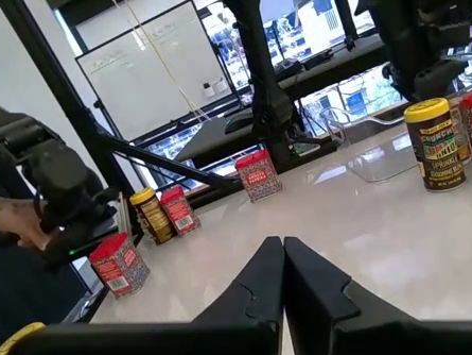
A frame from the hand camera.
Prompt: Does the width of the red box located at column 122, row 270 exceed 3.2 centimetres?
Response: yes

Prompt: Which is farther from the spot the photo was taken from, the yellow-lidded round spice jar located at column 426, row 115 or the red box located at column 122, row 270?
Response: the red box

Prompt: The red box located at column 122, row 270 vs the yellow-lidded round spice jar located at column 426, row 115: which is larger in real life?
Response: the yellow-lidded round spice jar

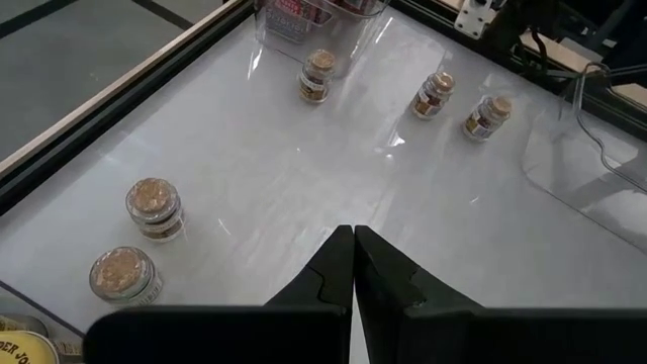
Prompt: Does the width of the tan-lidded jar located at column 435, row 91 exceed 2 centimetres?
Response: yes

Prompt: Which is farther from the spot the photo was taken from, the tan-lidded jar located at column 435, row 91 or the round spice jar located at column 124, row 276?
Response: the tan-lidded jar

